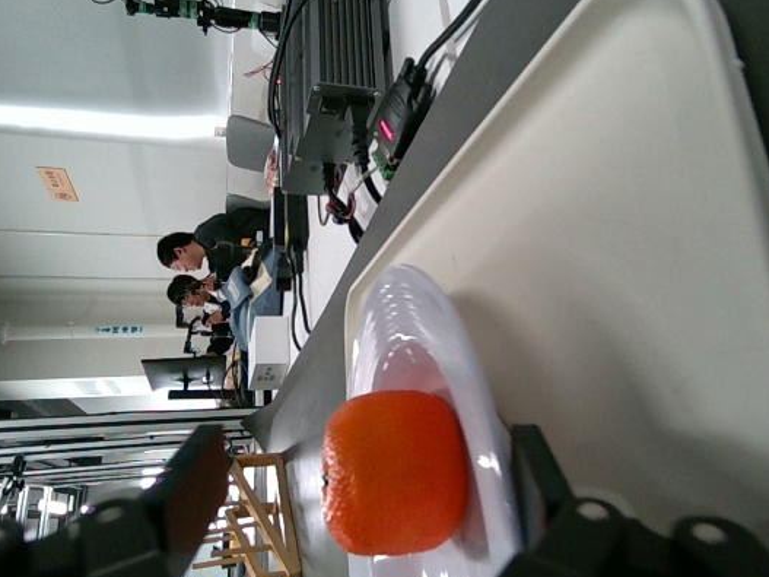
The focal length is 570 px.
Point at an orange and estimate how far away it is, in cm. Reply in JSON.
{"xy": [394, 456], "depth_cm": 21.4}
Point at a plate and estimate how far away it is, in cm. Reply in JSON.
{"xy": [410, 342], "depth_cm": 25.0}
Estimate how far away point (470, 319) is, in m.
0.25
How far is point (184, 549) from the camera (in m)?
0.13
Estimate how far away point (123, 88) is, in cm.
288.0
